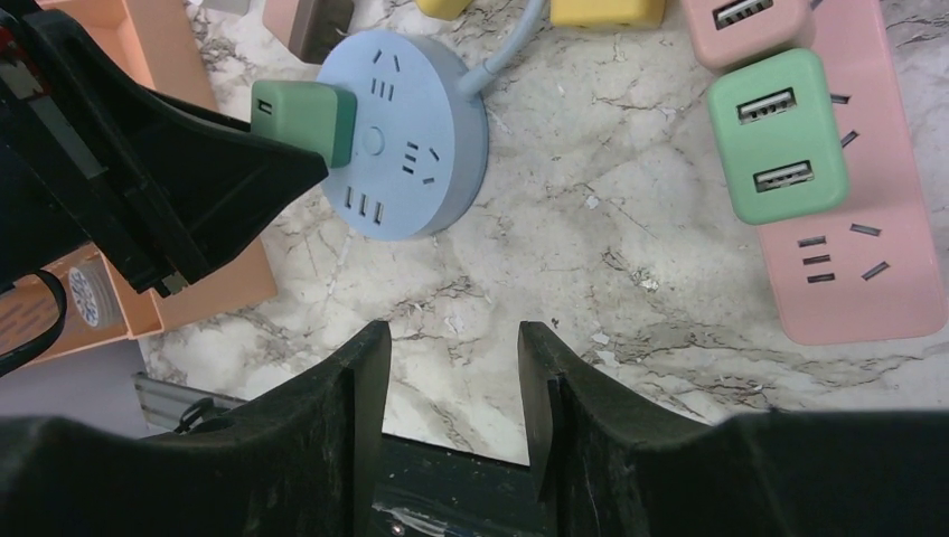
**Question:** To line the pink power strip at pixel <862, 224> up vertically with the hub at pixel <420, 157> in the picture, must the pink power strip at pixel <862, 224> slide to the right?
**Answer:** no

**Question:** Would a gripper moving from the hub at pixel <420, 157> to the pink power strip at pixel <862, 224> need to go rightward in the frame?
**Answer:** yes

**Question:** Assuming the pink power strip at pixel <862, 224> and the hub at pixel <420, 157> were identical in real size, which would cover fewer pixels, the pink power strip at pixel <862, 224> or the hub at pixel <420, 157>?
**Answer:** the hub

